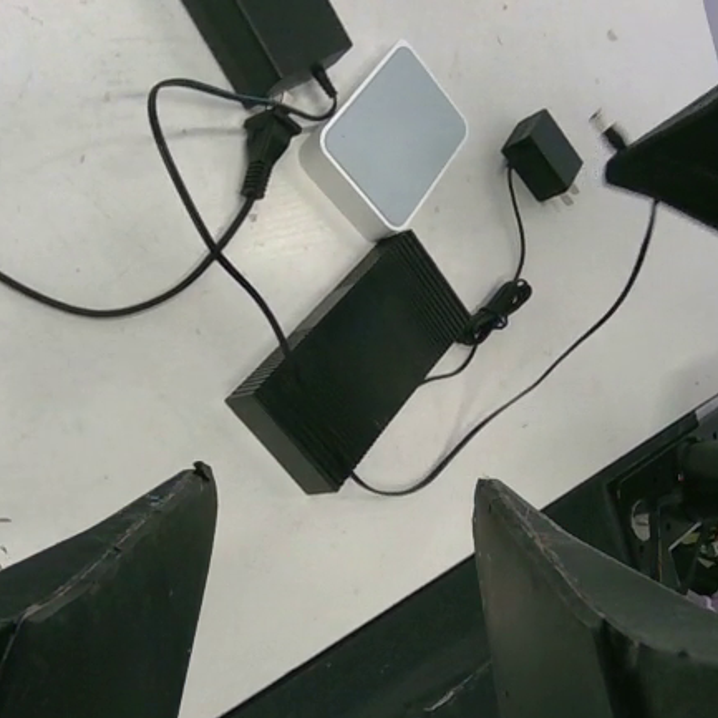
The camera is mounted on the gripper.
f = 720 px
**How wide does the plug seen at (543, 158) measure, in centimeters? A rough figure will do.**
4 centimeters

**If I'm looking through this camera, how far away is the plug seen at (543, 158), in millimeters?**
476 millimeters

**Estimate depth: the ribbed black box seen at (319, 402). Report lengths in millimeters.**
350 millimeters

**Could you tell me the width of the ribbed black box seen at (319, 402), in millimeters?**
67 millimeters

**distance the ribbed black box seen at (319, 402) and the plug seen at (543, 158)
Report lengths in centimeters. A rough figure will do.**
25 centimeters

